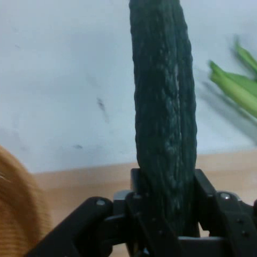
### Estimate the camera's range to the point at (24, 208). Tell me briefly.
About 0.314m from the camera.

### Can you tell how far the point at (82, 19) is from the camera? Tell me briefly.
0.477m or so.

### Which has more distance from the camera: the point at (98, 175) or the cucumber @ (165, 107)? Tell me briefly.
The more distant is the point at (98, 175).

